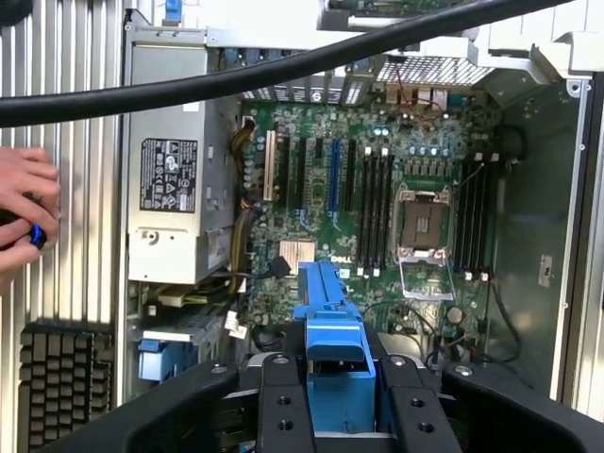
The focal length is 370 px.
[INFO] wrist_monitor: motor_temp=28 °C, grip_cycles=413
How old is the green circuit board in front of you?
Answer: Can't tell from the photo
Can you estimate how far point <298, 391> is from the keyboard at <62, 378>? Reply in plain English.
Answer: The real-world distance between the keyboard at <62, 378> and point <298, 391> is approximately 0.53 metres.
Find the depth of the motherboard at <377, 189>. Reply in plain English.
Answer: Seen from the camera, the motherboard at <377, 189> lies at a depth of 0.47 metres.
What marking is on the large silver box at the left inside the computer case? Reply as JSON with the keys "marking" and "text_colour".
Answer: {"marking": "black label with printed text", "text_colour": "white"}
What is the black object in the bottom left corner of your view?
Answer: A keyboard
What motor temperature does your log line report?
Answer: The log line reports a motor temperature of 28 °C.
